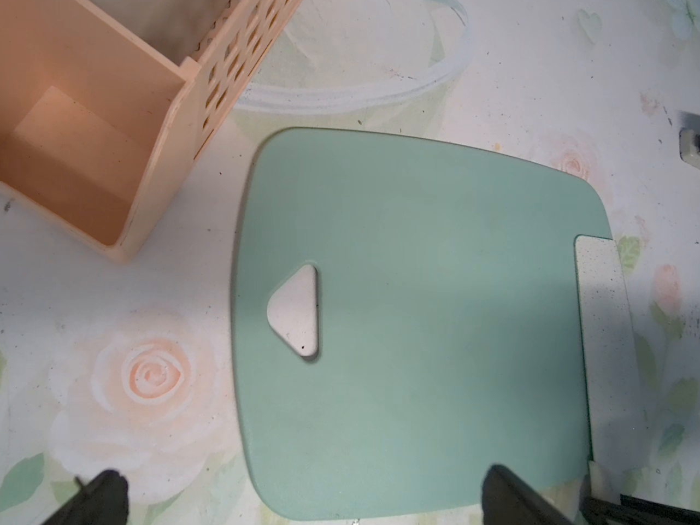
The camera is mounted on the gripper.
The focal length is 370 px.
<question>At what distance from the camera does the point at column 581, row 222 appear? (Unit: mm)</question>
<answer>About 355 millimetres.</answer>
<question>Where along the depth axis is the point at column 670, row 386, counting from the camera? (Unit: mm)</question>
<answer>The depth is 382 millimetres.</answer>
<question>Tell me: the point at column 639, row 215 or the point at column 64, row 114, which is nearer the camera?</question>
<answer>The point at column 64, row 114 is closest.</answer>
<question>Using depth, how far is the point at column 653, row 44 from the point at column 376, row 385? (Unit: mm)</question>
<answer>roughly 473 millimetres</answer>
<question>Depth to the point at column 653, row 44, please. (Unit: mm)</question>
<answer>Maybe 440 millimetres.</answer>
